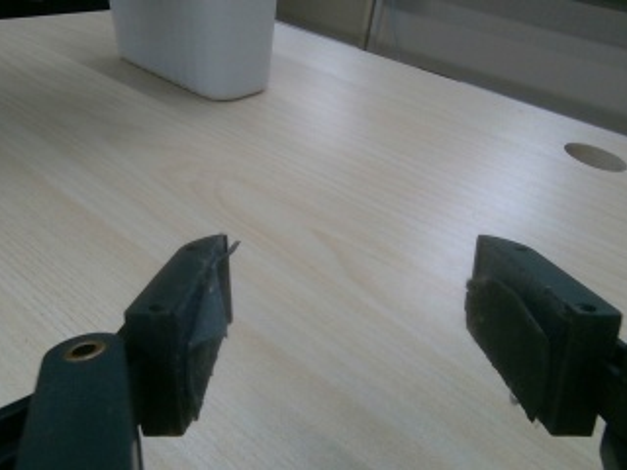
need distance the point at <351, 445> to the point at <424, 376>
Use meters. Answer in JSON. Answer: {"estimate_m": 0.042}
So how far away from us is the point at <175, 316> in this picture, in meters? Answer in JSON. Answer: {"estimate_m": 0.066}
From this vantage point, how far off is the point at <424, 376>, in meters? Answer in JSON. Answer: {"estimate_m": 0.165}
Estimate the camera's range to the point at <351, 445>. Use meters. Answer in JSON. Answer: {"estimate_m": 0.140}
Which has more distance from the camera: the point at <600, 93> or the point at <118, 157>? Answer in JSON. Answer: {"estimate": "point at <600, 93>"}
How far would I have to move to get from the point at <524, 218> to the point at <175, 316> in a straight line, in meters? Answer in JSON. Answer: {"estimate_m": 0.251}
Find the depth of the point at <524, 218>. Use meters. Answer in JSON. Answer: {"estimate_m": 0.265}
